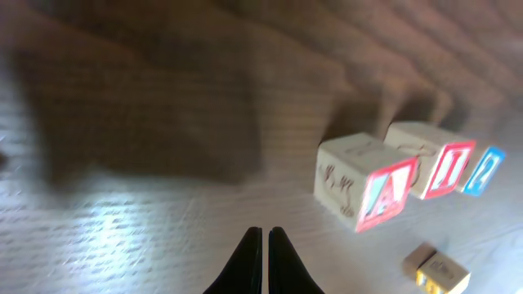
Question: 0.02 m wide hole, the block at (x=365, y=171) pass or not
Answer: No.

Question: Along the viewing direction, how far away is the block at (x=365, y=171)? Tell me briefly.
Answer: Estimated at 0.102 m.

